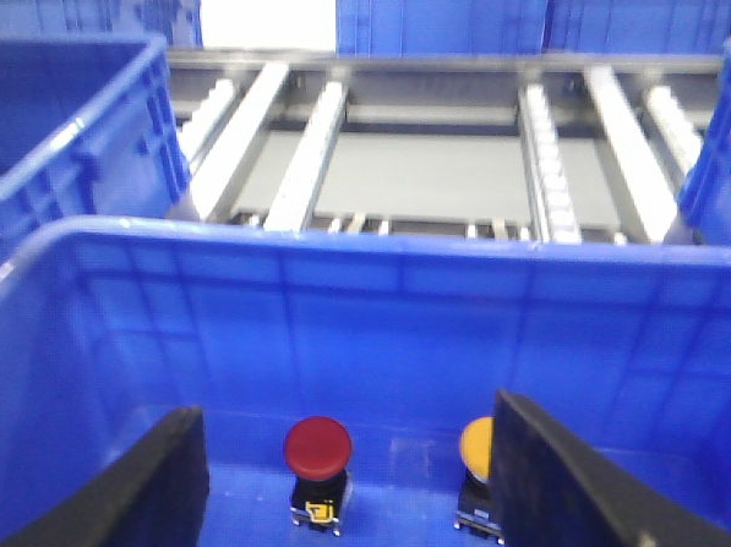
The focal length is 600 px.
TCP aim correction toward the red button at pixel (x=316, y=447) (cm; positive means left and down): [1, 14]
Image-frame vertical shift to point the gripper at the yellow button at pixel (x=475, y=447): down
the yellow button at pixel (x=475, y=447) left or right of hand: right
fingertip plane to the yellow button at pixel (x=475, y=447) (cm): 18
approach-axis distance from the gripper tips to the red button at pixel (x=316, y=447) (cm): 19
